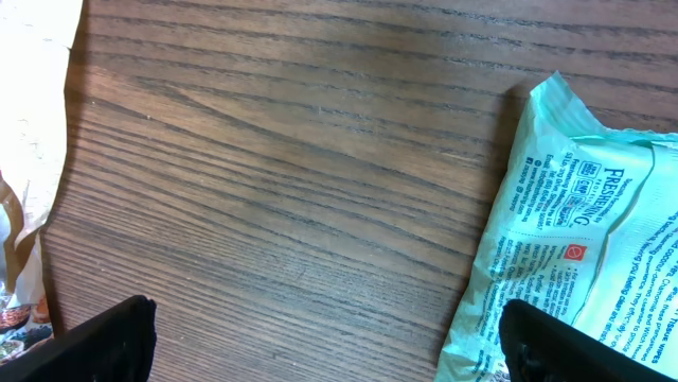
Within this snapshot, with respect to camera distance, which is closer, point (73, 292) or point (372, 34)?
point (372, 34)

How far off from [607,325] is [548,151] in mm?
60

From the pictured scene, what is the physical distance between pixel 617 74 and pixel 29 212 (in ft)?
0.765

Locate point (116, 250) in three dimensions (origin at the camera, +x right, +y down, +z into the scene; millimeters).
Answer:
(-107, 30, 165)

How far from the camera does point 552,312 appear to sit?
10.6cm

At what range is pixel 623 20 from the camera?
0.337ft

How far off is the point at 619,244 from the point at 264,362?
154 mm

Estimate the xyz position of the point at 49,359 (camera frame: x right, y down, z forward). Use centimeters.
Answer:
(-5.2, 3.1, 6.1)

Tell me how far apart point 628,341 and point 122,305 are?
0.147 meters

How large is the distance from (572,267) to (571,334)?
3.8 cm

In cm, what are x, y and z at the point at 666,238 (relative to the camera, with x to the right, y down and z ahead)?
(8.8, 1.3, 9.1)

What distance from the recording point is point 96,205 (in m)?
0.159

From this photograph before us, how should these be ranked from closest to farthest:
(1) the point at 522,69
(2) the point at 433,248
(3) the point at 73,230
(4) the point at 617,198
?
(4) the point at 617,198 < (1) the point at 522,69 < (2) the point at 433,248 < (3) the point at 73,230

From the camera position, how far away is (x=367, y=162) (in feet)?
0.427

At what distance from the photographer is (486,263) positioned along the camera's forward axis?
112 millimetres

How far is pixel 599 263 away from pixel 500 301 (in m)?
0.030

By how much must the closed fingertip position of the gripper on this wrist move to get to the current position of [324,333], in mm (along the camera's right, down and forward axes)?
(-5, 32, 63)

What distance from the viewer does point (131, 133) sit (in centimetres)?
14.4

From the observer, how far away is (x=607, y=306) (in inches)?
4.05

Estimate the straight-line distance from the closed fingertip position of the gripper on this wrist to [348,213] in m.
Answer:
0.050

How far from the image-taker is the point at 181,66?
0.132 m

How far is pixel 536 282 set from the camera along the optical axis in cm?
10.6

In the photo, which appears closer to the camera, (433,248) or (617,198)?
(617,198)

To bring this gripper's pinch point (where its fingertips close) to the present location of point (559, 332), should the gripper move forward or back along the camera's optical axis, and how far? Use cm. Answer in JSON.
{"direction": "back", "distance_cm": 2.2}

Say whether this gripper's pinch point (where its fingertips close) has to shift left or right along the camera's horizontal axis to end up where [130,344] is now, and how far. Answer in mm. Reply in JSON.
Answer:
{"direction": "left", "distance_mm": 50}

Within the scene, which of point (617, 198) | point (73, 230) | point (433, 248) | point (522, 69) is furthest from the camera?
point (73, 230)

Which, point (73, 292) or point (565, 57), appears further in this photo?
point (73, 292)
